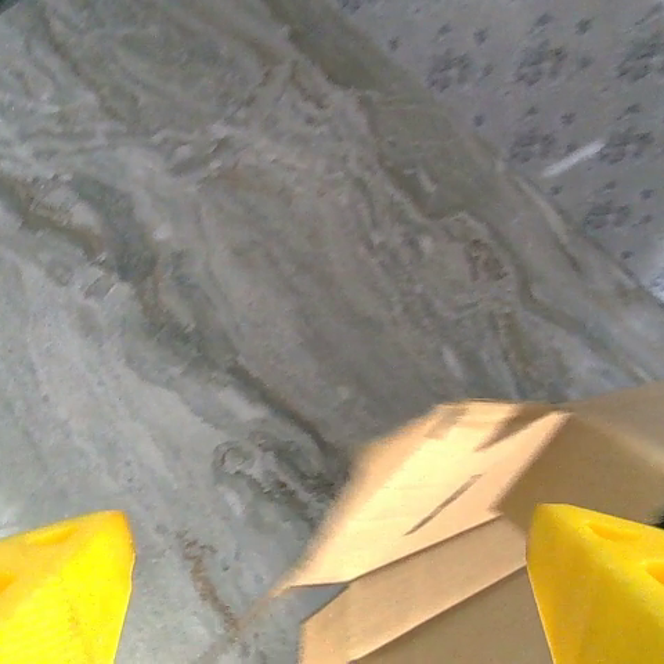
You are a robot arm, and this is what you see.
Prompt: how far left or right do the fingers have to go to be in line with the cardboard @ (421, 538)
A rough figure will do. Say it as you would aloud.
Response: Five centimetres to the right

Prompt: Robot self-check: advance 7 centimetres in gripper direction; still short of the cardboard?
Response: Yes

